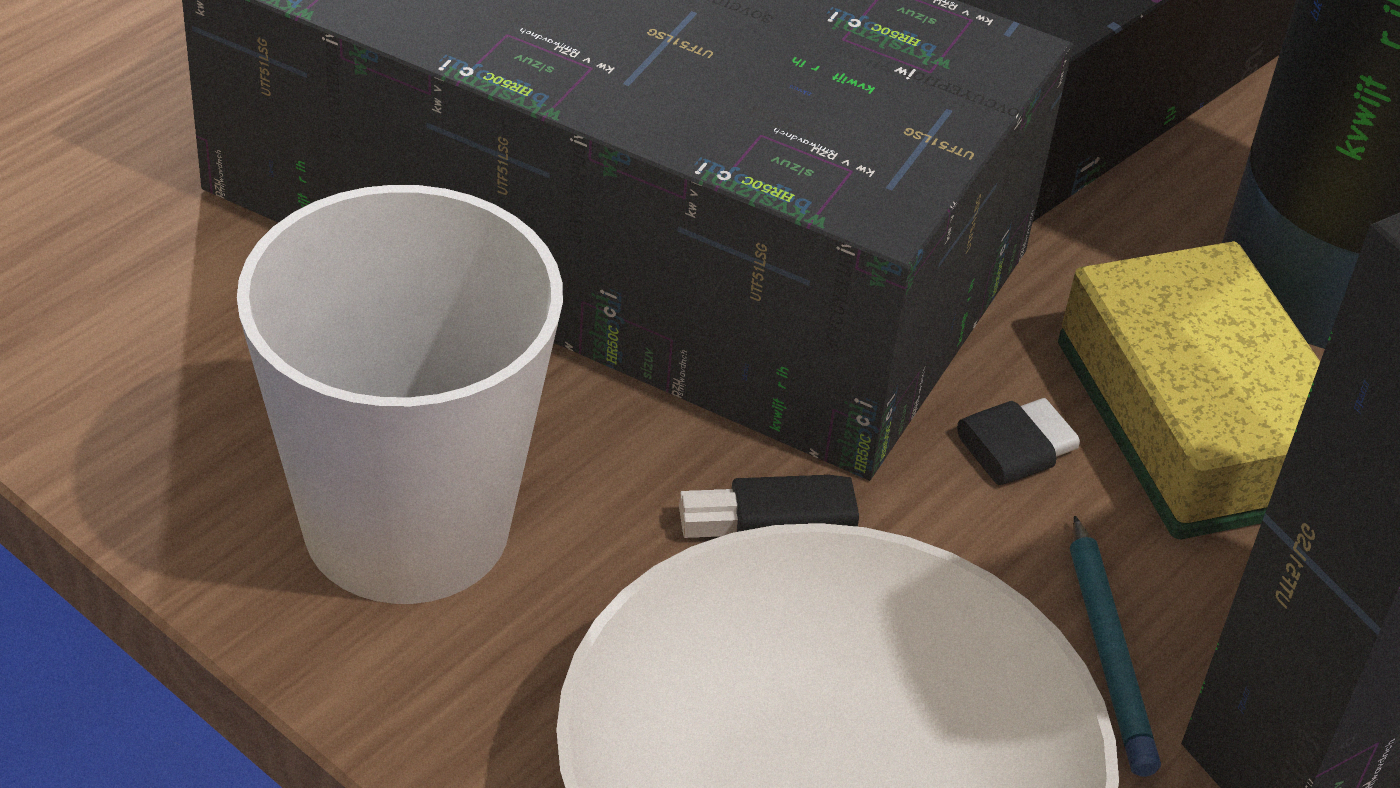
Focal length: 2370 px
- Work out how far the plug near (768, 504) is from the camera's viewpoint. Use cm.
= 65.7
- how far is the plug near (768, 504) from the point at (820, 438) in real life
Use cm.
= 3.3
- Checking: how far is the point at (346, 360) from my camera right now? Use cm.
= 64.7
